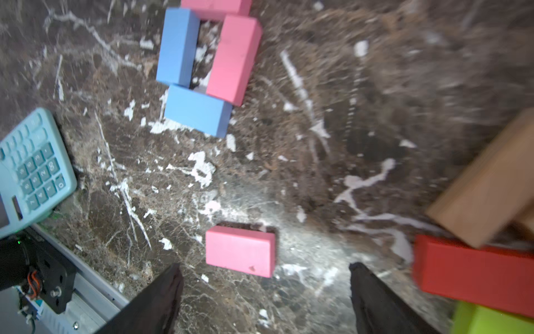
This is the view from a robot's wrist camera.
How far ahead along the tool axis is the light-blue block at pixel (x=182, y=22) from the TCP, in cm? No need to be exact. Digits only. 14
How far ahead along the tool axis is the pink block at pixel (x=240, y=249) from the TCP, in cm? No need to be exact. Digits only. 5
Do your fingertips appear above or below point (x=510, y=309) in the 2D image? Above
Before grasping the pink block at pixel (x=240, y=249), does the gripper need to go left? Yes
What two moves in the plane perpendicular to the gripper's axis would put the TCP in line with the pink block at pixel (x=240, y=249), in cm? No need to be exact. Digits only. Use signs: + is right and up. (-2, -4)
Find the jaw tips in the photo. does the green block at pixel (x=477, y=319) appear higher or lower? Lower
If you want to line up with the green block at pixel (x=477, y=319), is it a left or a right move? right
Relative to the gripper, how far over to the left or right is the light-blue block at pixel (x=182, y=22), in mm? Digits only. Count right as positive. -74
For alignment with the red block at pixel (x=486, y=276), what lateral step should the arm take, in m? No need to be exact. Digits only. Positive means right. +0.12
